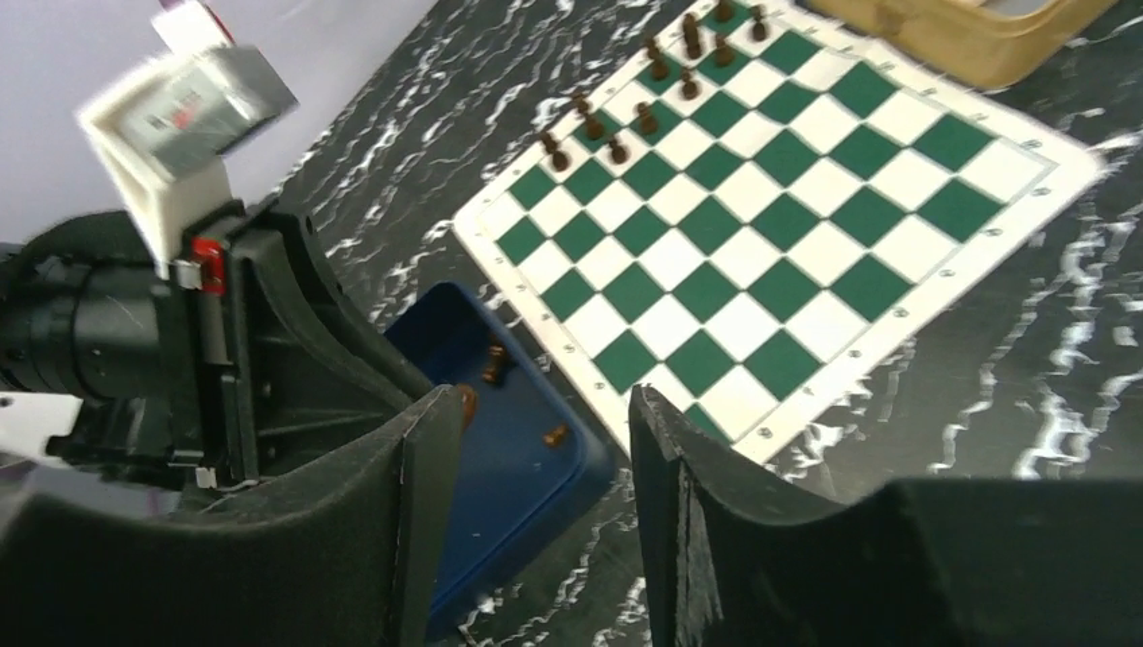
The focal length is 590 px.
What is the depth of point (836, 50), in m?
0.444
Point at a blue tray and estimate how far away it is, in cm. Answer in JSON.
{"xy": [530, 485], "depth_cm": 40.3}
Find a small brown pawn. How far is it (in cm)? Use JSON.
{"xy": [649, 124], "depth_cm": 47.6}
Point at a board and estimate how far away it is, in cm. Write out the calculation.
Pixel: (720, 270)
Edge pixels: (565, 372), (924, 69)
Size in pixels = √((924 − 565)² + (372 − 69)²) = 470 px
Actual size ≈ 33.5 cm
Distance = focal length × actual size ÷ size in pixels = 590 × 33.5 ÷ 470 = 42.1 cm
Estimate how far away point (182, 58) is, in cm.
17.4
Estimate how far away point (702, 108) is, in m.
0.471
